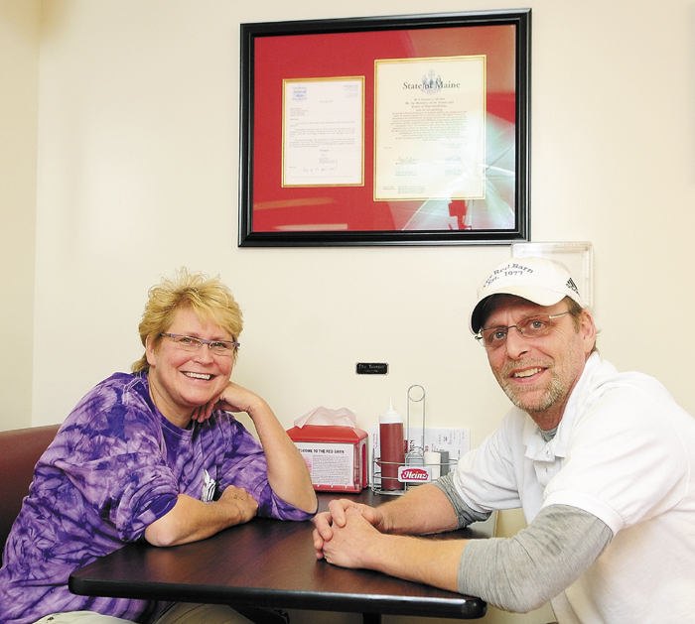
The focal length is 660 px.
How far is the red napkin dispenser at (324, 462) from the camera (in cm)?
195.0
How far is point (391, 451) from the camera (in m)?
1.95
